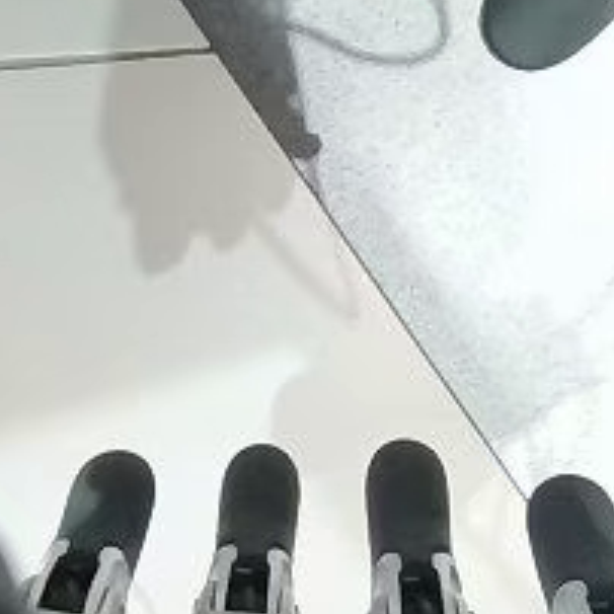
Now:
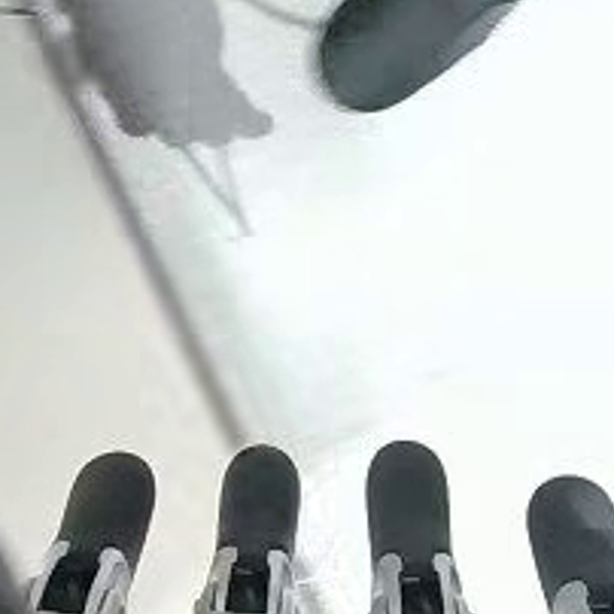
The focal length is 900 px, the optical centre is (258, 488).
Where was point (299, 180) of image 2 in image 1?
[466, 156]
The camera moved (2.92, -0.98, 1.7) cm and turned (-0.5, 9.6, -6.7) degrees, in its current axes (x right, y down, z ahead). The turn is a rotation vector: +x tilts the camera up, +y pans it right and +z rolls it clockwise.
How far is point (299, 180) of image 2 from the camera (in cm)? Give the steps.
Match in image 1: (466, 156)
Lens distortion: small
With the camera's turn undone = (466, 156) rotated by (0.5, -9.6, 6.7) degrees = (349, 174)
Disparity in x = 349 - 299 = 50 px
Pixels from centre = 349 - 258 = 91 px
Depth = (focal length · move right - pixels from centre · move ahead) / disparity = (900 · 2.92 - 91 · 1.7) / 50 = (2628 - 154.7) / 50 = 2473.3 / 50 = 49.5 cm
